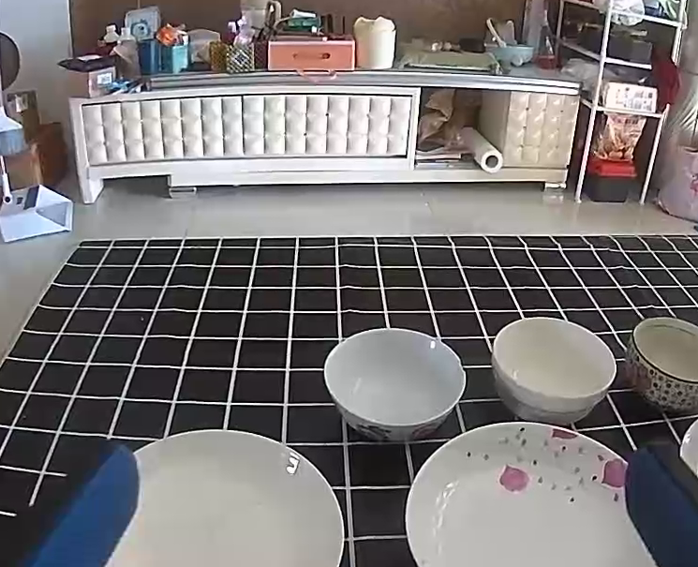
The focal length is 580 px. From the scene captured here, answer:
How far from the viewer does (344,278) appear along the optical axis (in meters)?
0.669

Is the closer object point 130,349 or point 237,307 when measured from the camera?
point 130,349

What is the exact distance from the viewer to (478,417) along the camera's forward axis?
0.485 meters

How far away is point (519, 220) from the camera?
1.813 m

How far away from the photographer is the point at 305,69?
167.9 centimetres

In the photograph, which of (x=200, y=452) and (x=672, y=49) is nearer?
(x=200, y=452)

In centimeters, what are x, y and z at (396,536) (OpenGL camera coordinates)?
(3.2, -18.0, -37.9)

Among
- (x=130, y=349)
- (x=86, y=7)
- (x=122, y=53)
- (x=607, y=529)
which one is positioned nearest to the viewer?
(x=607, y=529)

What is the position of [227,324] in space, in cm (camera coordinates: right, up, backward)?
(-12.7, -4.3, -58.8)

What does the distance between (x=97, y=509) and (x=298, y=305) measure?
0.529m

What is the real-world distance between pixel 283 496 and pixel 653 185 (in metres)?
2.069

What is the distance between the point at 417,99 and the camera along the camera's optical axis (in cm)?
178.0

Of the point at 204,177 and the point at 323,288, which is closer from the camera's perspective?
the point at 323,288

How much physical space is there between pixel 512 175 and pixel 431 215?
400 millimetres

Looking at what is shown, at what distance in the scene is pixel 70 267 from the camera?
2.190 feet

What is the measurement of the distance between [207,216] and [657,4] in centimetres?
167.3

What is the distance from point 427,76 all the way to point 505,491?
1.560m

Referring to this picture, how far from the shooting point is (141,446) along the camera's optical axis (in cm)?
44.1

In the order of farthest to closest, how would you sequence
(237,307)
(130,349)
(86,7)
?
1. (86,7)
2. (237,307)
3. (130,349)

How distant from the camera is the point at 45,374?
503mm

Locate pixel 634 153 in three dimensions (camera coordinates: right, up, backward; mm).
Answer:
(1058, 483, -1906)

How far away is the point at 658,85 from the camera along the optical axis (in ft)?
5.679

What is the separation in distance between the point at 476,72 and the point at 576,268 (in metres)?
1.257
